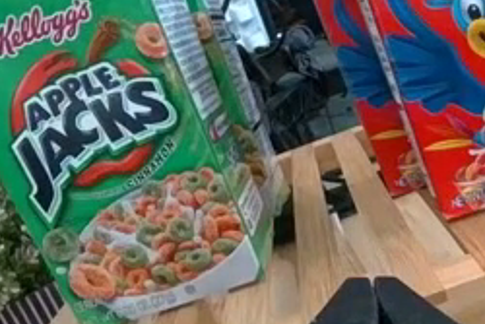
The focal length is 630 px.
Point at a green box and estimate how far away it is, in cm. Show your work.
Location: (66, 47)
Edges: (5, 182), (218, 92)
Span in pixels = √((218 − 5)² + (182 − 92)²) = 231 px
True span ≈ 7.9 cm
Distance = focal length × true span ÷ span in pixels = 630 × 7.9 ÷ 231 = 21.5 cm
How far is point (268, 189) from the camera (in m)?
0.28
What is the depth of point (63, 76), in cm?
20.3
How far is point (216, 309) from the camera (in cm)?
21.8
